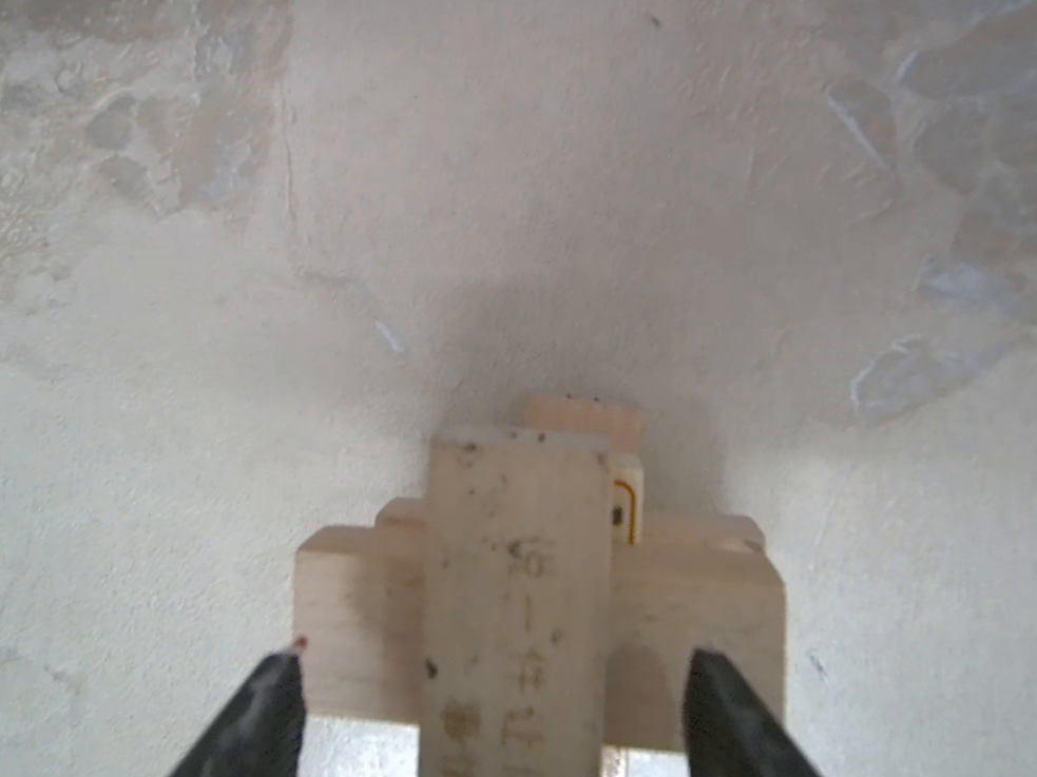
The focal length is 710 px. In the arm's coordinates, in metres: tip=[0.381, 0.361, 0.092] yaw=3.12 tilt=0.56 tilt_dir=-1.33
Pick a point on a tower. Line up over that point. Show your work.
Tower: at (514, 607)
Spot straight below the gripper: (487, 706)
Gap right in the image ≈ 0.004 m
Gap up in the image ≈ 0.013 m
Image right, in the arm's axes = (cos(yaw), sin(yaw)) = (cos(3.12), sin(3.12)) = (-1.000, 0.022)
Image up, in the arm's axes = (-sin(yaw), cos(yaw)) = (-0.022, -1.000)
Move = gap right * image right + gap up * image up = 0.004 * (-1.000, 0.022) + 0.013 * (-0.022, -1.000) = (-0.004, -0.013) m
Target = tip + move = (0.381, 0.361) + (-0.004, -0.013) = (0.377, 0.348) m
Length of the move = sqrt((-0.004)^2 + (-0.013)^2) = 0.014 m
Already lined up (within 0.02 m)? 0.014 < 0.02, so yes
